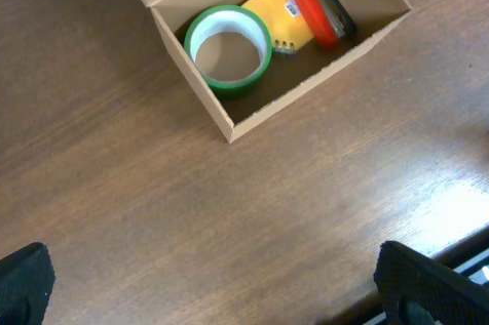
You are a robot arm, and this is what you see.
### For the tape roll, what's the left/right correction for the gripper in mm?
5 millimetres right

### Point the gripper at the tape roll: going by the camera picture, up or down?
up

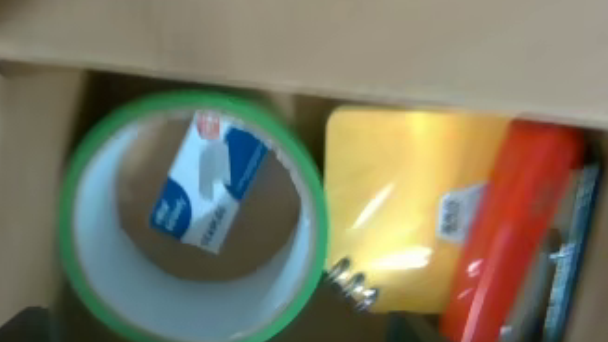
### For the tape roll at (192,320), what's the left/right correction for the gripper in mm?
11 millimetres left

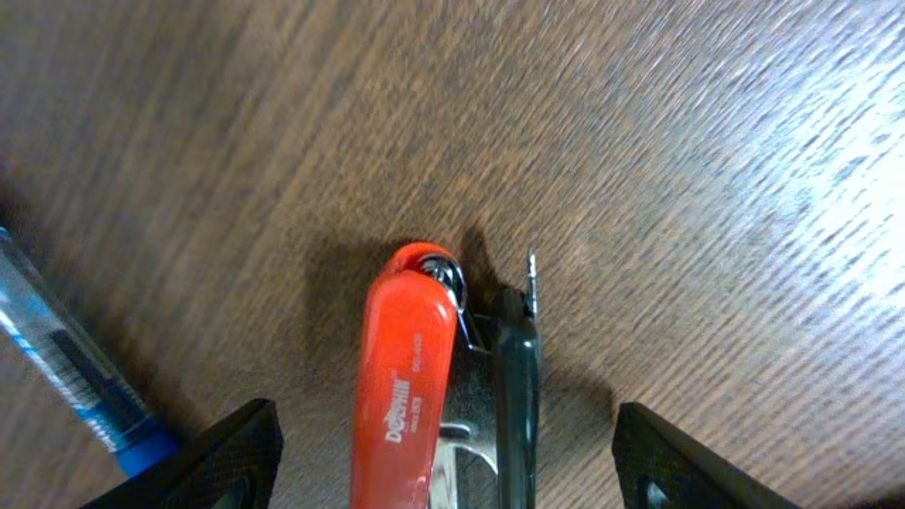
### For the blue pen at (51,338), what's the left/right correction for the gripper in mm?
86 millimetres left

